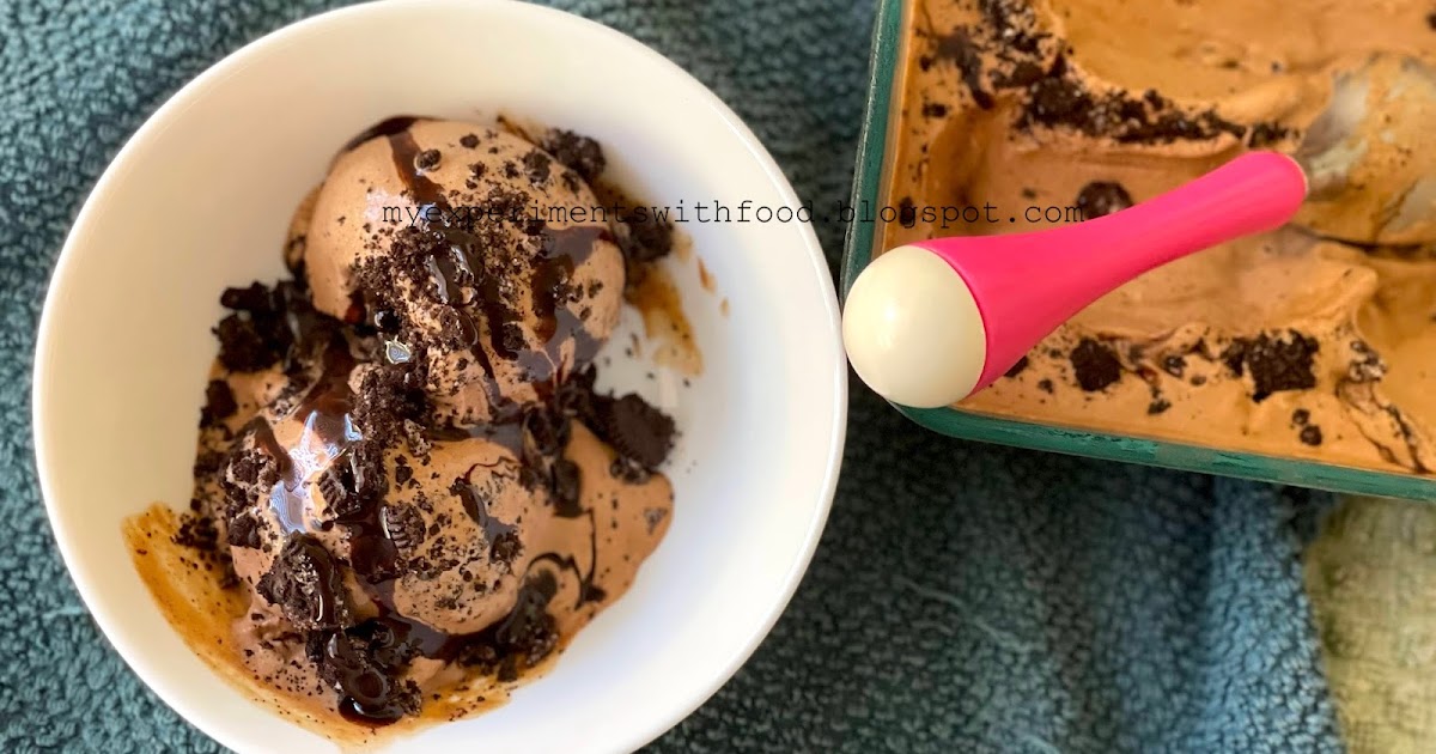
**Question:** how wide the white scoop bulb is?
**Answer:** 35 mm.

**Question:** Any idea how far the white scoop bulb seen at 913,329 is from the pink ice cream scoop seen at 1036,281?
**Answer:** 32 mm.

